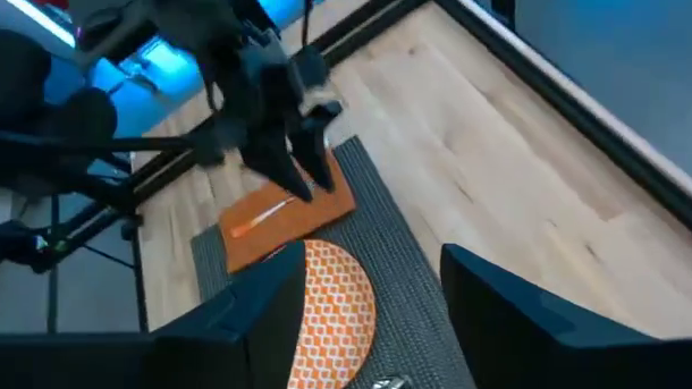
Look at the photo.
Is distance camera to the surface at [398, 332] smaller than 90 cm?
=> Yes
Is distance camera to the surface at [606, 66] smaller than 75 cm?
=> No
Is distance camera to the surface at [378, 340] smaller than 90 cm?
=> Yes
